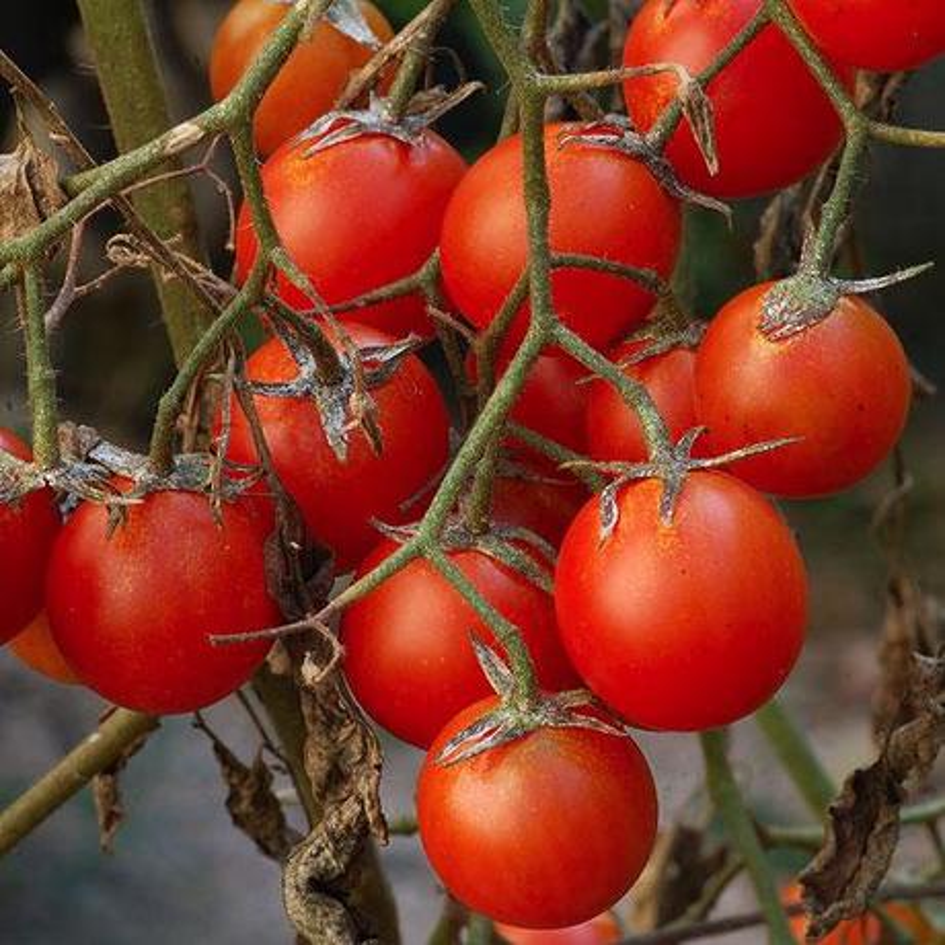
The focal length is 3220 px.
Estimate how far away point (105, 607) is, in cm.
37.4
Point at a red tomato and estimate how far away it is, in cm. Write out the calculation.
Position in the image: (683, 602)
Endpoints: (588, 685), (781, 520)
Apparent span = sqrt((781 - 588)**2 + (685 - 520)**2) = 254 px
Actual span ~ 2.8 cm
Depth = focal length * actual span / apparent span = 3220 * 2.8 / 254 = 35.5 cm
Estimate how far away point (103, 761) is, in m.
0.460
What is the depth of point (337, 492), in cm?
38.2
